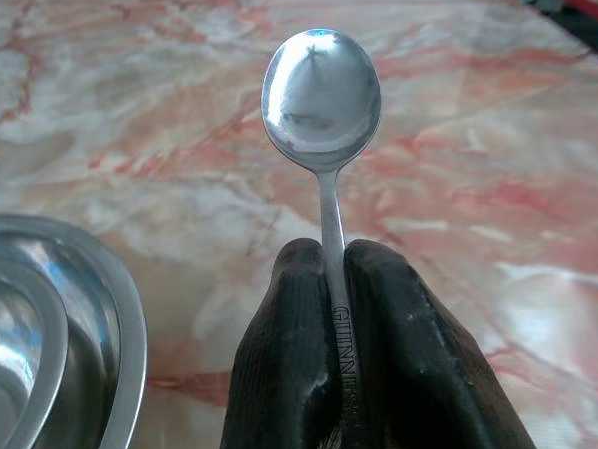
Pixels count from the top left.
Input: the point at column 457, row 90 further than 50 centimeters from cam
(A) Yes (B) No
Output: (B)
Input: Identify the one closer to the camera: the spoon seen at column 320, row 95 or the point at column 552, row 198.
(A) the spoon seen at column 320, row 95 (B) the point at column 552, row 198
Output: (A)
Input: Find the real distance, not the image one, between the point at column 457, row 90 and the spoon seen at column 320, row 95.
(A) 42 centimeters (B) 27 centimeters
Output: (B)
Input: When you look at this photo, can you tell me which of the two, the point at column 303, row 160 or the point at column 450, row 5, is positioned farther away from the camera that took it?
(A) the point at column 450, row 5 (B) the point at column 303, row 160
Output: (A)
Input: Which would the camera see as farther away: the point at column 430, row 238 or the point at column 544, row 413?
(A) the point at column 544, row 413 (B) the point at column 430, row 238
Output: (B)
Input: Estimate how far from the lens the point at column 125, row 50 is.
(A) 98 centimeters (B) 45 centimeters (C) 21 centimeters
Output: (B)
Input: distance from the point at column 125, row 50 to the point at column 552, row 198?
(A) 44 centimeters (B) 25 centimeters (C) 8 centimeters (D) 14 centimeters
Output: (A)
